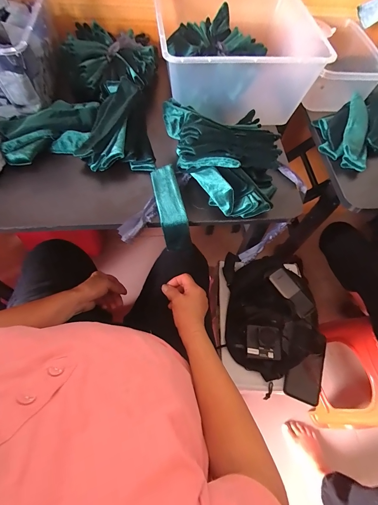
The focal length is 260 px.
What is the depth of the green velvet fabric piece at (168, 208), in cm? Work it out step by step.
Edge pixels: (160, 167), (181, 250)
True span: about 14.9 cm
Span in the image = sqrt((181 - 160)^2 + (250 - 167)^2) = 86 px
Distance = focal length * true span / span in the image = 260 * 14.9 / 86 = 45.0 cm
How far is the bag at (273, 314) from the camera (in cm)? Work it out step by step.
Edge pixels: (271, 256), (271, 381)
True span: about 31.0 cm
Span in the image = 381 - 256 = 125 px
Distance = focal length * true span / span in the image = 260 * 31.0 / 125 = 64.5 cm
